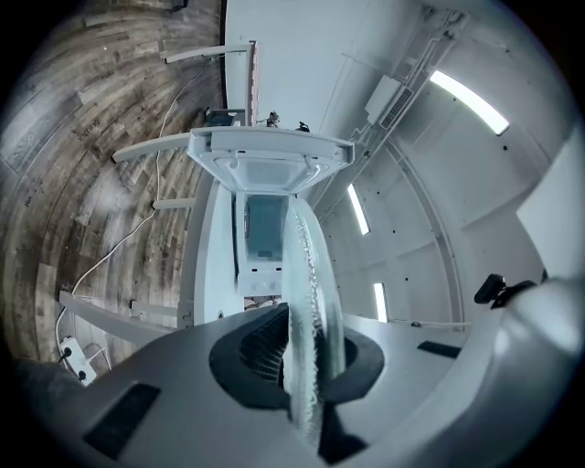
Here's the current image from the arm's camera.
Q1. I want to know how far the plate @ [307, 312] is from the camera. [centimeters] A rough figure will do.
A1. 8

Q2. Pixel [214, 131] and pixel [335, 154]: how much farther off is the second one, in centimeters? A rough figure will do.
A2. 4

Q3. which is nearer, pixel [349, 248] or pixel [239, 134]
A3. pixel [239, 134]

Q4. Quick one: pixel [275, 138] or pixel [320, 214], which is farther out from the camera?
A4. pixel [320, 214]

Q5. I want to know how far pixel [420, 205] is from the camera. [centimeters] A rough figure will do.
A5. 189

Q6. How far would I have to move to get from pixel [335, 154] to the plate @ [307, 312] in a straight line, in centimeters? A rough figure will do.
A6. 20

